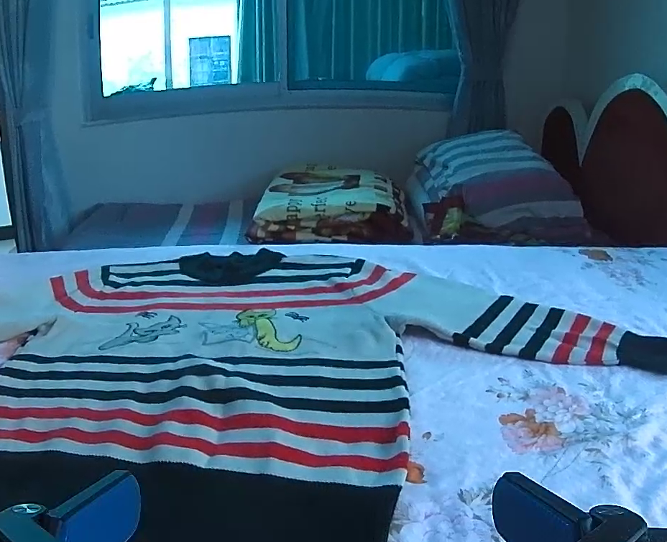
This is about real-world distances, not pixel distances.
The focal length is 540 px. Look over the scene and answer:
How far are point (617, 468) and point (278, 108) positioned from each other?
1947 millimetres

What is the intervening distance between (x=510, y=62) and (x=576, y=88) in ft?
0.950

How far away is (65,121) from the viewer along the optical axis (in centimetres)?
197.8

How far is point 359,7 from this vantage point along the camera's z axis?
210.5cm

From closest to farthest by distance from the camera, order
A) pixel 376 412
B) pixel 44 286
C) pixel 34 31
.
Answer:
pixel 376 412, pixel 44 286, pixel 34 31

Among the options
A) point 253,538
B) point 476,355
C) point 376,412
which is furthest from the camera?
point 476,355

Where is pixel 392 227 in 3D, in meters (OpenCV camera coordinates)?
(0.175, -0.132, 1.603)

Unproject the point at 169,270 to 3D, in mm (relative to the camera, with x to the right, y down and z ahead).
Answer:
(-239, -4, 758)

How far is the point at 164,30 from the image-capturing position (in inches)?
82.37

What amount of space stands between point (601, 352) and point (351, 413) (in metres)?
0.314

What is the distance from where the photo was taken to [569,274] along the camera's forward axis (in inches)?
30.72

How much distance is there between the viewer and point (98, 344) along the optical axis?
1.884 feet

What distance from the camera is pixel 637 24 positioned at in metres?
1.507

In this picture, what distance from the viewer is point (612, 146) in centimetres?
164.5

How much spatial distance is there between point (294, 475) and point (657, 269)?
74.5 cm

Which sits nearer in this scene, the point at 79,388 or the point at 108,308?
the point at 79,388

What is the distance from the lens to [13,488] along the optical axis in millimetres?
355

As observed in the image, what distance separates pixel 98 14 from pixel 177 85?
48.3cm

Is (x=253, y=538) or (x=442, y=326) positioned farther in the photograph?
(x=442, y=326)

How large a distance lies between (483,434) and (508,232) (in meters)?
1.240

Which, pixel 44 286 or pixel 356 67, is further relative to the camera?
pixel 356 67

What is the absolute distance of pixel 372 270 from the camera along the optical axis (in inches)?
30.08

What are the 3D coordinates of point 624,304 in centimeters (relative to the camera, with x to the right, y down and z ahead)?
(41.8, 3.5, 69.0)
